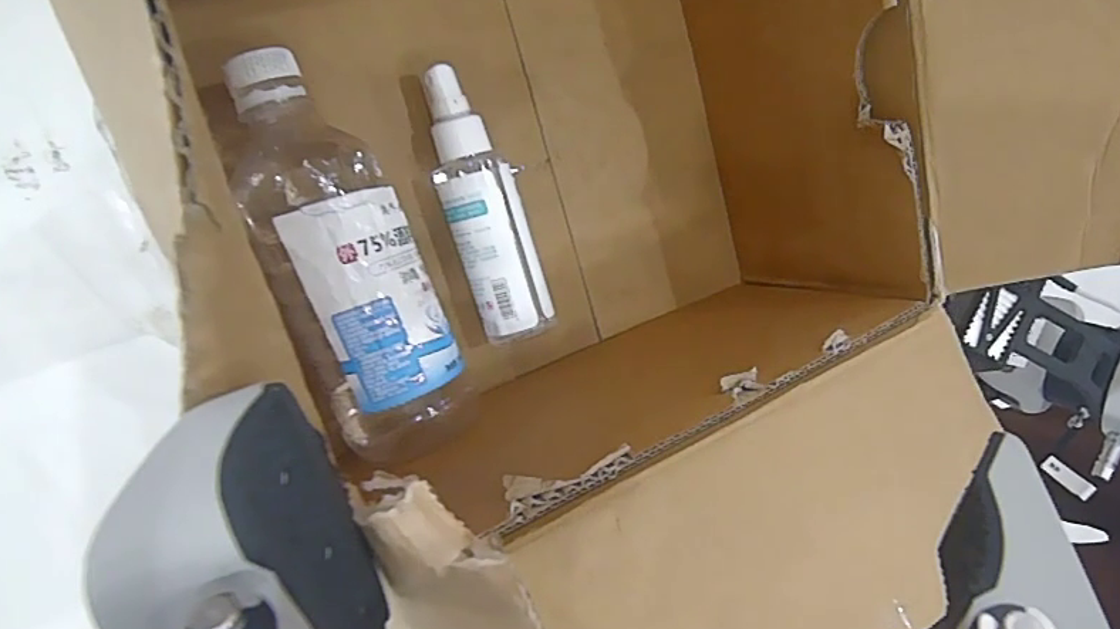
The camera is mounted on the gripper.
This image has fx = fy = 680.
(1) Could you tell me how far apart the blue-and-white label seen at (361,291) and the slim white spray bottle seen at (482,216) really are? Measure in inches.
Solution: Approx. 3.1 inches.
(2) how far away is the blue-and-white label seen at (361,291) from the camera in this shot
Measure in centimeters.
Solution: Approx. 28.3 centimeters.
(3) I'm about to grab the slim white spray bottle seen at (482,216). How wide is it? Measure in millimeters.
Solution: Approx. 38 millimeters.
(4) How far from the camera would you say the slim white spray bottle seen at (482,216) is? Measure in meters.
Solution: Approx. 0.333 meters.
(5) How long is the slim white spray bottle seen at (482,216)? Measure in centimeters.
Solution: Approx. 13.7 centimeters.
